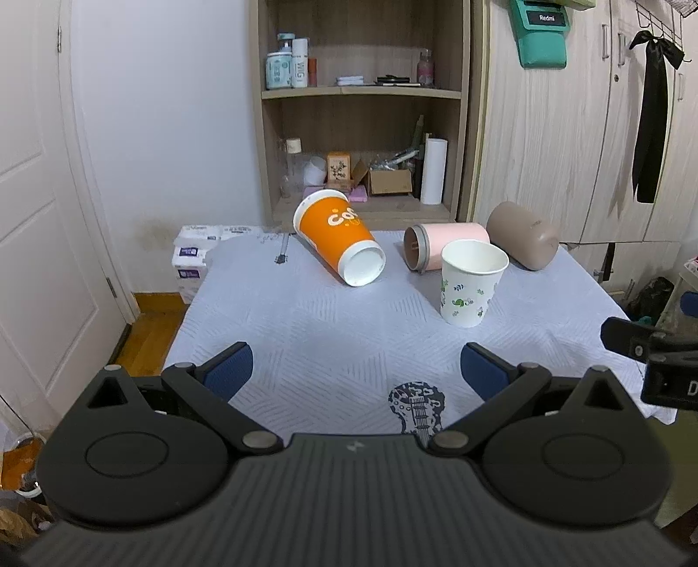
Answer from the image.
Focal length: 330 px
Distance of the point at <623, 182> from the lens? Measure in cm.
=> 69.7
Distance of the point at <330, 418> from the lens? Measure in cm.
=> 25.4
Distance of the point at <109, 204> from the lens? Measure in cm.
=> 110.0
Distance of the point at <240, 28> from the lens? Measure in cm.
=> 80.7
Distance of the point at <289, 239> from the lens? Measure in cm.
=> 51.1
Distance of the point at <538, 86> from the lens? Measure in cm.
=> 57.5
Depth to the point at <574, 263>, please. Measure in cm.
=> 46.8
